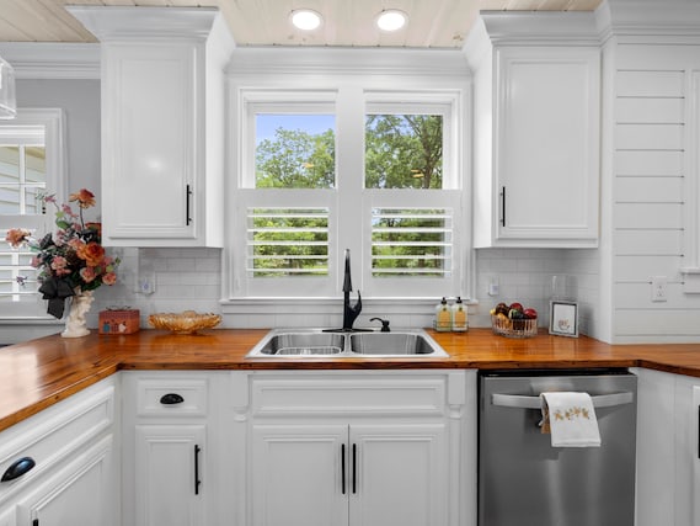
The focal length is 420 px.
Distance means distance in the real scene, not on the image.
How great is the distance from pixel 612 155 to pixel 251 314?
6.62 ft

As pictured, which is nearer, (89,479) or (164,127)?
(89,479)

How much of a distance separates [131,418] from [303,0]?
1.95 meters

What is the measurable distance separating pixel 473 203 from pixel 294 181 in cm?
104

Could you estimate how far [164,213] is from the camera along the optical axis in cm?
206

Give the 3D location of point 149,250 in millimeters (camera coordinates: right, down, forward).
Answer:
(-1132, -70, 2386)

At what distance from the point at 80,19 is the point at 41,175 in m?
0.91

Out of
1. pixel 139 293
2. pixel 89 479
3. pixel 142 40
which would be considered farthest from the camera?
pixel 139 293

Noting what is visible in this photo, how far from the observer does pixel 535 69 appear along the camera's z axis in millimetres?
2062

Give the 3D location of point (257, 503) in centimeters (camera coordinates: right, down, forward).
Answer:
(-38, 98, 173)

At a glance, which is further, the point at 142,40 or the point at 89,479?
the point at 142,40

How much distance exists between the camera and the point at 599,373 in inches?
69.0

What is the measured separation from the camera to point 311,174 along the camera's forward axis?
248 cm

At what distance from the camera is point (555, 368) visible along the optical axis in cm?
174

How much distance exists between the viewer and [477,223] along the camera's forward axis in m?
2.32

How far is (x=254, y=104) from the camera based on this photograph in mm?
2467

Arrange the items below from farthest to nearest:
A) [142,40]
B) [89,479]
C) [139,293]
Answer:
1. [139,293]
2. [142,40]
3. [89,479]

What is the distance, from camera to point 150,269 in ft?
7.86

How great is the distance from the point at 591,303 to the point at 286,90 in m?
2.01

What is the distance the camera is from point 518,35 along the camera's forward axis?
6.72ft

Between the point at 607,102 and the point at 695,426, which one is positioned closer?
the point at 695,426

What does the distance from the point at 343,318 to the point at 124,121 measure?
4.83ft

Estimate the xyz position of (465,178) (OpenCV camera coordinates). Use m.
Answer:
(0.66, -0.48, 2.39)
